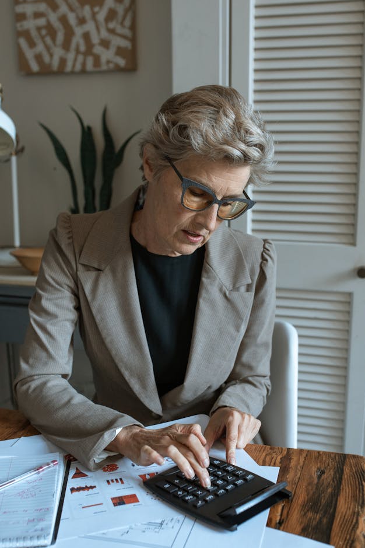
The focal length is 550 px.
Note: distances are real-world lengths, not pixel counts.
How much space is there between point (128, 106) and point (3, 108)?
2.14 ft

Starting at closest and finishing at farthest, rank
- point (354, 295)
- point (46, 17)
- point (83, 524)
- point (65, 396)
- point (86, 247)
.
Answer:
1. point (83, 524)
2. point (65, 396)
3. point (86, 247)
4. point (354, 295)
5. point (46, 17)

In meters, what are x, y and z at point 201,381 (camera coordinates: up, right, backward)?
(-0.26, 0.05, -1.34)

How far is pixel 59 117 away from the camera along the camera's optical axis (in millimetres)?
2566

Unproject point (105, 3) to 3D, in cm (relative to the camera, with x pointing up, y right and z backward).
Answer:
(115, -33, -236)

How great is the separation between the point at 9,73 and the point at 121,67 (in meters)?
0.60

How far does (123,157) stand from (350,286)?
1151 millimetres

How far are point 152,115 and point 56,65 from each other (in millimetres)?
508

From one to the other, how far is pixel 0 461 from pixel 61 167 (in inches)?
71.8

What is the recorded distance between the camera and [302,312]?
2.02 meters

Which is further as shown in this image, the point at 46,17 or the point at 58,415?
the point at 46,17

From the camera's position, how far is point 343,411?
2.01m

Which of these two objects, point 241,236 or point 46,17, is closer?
point 241,236

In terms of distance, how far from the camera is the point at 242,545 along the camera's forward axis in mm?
757

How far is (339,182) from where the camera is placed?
1911 millimetres

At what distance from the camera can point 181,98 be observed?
122 cm

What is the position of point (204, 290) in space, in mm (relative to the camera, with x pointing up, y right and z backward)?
(-42, 54, -1363)

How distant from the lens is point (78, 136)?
255 cm

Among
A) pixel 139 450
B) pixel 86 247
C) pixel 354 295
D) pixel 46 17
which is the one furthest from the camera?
pixel 46 17

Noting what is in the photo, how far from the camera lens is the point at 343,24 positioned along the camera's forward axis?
1.81 meters

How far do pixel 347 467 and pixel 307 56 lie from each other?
140 centimetres

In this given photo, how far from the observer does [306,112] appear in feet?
6.28

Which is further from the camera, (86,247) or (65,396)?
(86,247)
